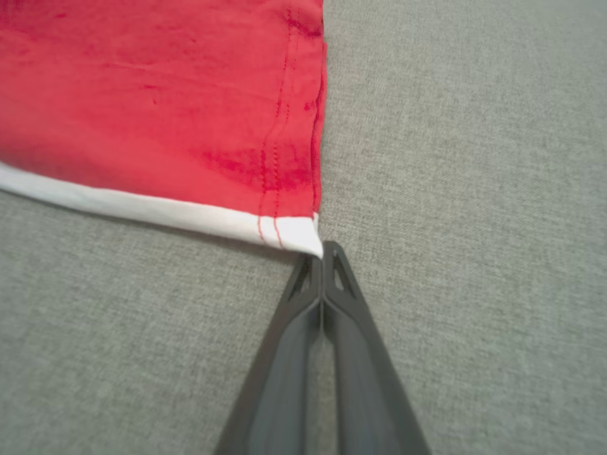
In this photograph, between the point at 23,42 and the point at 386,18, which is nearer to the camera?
the point at 23,42

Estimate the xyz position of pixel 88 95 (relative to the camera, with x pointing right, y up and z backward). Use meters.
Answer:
(-0.097, 0.060, -0.140)

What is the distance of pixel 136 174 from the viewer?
116 millimetres

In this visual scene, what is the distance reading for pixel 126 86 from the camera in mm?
144

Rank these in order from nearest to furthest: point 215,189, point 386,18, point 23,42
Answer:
1. point 215,189
2. point 23,42
3. point 386,18

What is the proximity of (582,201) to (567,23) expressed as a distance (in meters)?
0.177

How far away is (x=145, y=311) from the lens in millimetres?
98

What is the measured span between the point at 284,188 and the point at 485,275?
7.5 centimetres

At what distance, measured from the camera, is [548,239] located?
10.7 cm

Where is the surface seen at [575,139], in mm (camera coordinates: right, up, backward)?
(121, 39, -133)

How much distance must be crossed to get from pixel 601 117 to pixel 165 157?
201mm

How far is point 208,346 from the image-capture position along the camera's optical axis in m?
0.093

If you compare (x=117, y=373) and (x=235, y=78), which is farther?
(x=235, y=78)

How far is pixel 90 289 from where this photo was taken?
102 mm

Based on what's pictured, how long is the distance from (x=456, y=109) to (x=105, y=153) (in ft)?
0.497

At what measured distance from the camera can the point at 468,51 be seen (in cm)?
17.1

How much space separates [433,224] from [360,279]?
0.035 m

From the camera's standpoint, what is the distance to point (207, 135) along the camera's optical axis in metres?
0.128

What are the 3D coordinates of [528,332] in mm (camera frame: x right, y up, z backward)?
(69, -32, -92)

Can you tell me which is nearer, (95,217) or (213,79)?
(95,217)

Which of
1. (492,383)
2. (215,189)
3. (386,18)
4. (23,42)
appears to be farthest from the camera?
(386,18)

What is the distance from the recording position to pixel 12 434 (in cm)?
8.5

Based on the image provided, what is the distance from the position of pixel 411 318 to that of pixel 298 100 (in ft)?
0.333
